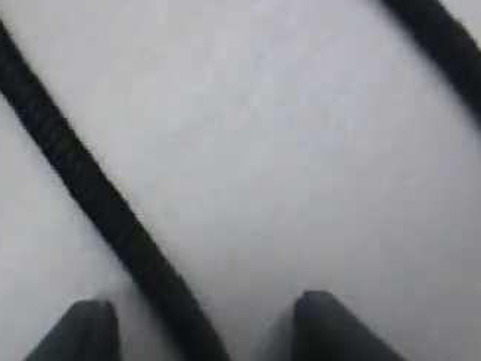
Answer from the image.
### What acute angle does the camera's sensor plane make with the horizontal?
8 deg

